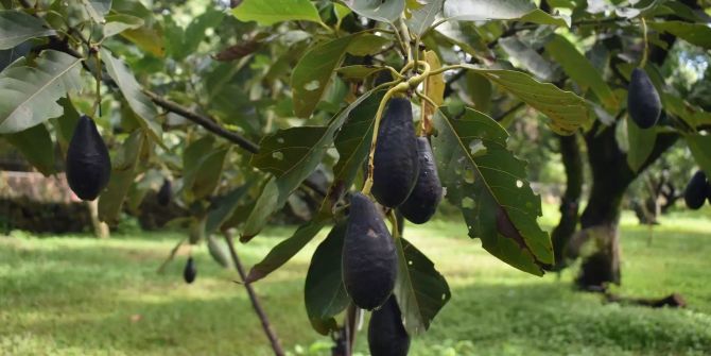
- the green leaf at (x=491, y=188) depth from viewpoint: 1.31 m
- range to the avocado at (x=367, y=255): 1.10 m
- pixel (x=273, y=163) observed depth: 1.30 m
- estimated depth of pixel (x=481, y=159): 1.31 m
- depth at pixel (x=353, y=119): 1.28 m
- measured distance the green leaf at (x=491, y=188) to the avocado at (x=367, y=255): 0.27 m
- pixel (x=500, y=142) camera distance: 1.30 m
